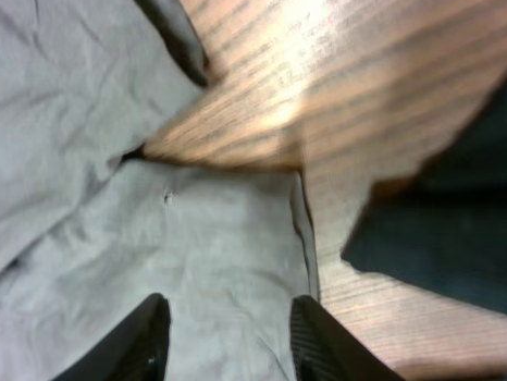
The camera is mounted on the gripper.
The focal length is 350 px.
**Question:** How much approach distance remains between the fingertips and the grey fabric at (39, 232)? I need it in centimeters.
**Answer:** 12.2 centimeters.

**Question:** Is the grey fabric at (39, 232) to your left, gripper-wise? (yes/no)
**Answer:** Yes.

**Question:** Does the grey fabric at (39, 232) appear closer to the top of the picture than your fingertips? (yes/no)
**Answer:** Yes.

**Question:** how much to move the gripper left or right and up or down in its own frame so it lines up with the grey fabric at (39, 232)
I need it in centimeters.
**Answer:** Left by 12.3 centimeters; down by 5.2 centimeters.

